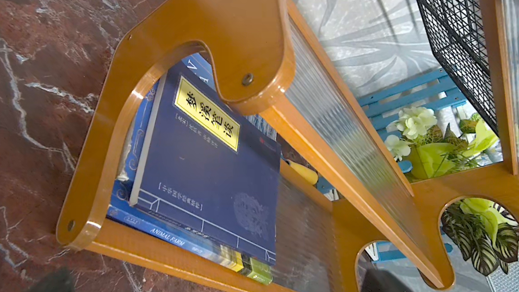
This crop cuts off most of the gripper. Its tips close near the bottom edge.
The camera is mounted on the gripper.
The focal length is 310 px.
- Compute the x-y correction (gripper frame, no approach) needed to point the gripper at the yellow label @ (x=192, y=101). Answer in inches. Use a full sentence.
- The gripper should go 0.9 in to the left and 1.1 in down.
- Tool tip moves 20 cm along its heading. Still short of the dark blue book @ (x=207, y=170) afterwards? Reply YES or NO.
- NO
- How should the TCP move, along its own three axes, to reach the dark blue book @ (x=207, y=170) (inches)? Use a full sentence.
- Move the gripper 0.3 in to the left, 3.0 in down and 6.2 in forward.
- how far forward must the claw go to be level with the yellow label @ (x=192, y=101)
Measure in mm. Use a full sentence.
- Along where the gripper points, the separation between its tips and the yellow label @ (x=192, y=101) is 194 mm.
